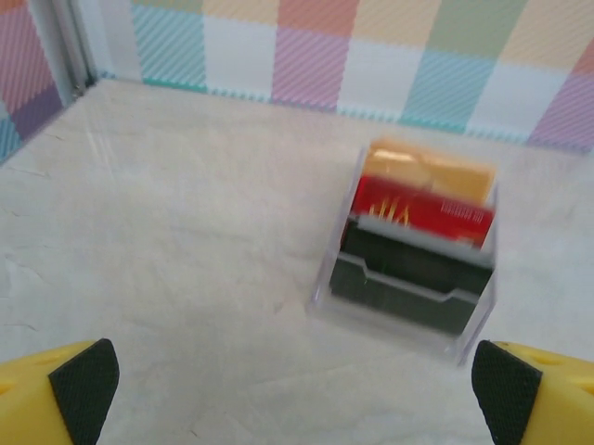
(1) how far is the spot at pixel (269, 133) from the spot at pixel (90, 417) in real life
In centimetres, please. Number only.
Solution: 35.0
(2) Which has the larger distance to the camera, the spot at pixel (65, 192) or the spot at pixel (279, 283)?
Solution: spot at pixel (65, 192)
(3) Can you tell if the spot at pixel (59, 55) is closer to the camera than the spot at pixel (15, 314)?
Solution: No.
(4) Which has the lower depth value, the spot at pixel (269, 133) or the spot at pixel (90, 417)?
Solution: spot at pixel (90, 417)
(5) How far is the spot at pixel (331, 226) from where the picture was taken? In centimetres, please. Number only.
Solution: 31.0
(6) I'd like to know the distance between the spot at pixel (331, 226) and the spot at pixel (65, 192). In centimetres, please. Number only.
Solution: 22.6
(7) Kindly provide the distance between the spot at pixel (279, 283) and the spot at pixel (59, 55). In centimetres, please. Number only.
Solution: 40.1
